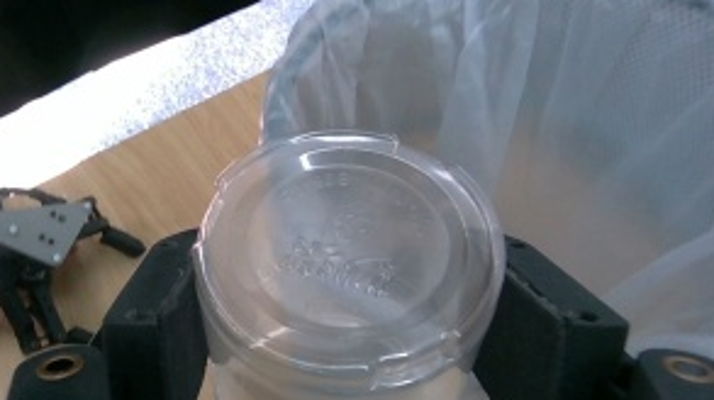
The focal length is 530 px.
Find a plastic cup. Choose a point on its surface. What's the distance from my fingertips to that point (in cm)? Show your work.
Where the fingertips would meet: at (330, 269), depth ≈ 11.2 cm
Plastic cup: at (352, 259), depth ≈ 8.9 cm
Ahead = object depth - fingertip depth = 8.9 - 11.2 = -2.3 cm
Right of the fingertips ≈ 0.2 cm
Down from the fingertips ≈ -0.3 cm
Total distance = sqrt(ahead^2 + right^2 + down^2) = sqrt((-2.3)^2 + 0.2^2 + (-0.3)^2) = 2.3 cm
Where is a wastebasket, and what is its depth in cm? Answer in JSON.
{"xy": [588, 81], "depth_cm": 29.5}
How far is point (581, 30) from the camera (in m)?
0.280
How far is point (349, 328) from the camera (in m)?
0.081
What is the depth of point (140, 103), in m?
1.593
